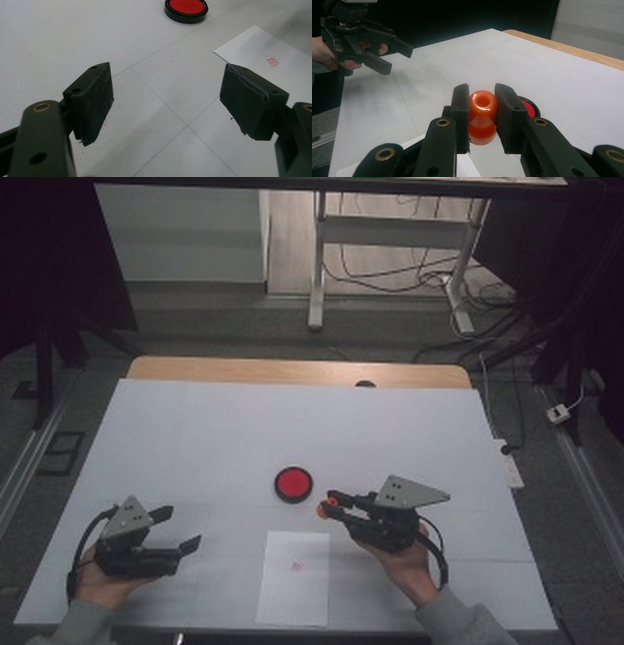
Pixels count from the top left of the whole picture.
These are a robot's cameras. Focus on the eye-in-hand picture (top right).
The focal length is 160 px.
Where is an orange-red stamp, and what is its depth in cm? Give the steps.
Position in the image: (482, 110)
Edge pixels: (482, 145), (484, 90)
Span in the image = √((484 − 482)² + (145 − 90)²) = 55 px
Physical span ≈ 3.4 cm
Depth = focal length × physical span ÷ span in the image = 160 × 3.4 ÷ 55 = 9.9 cm
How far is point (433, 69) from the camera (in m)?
0.383
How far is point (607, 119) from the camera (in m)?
0.218
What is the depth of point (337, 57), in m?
0.217
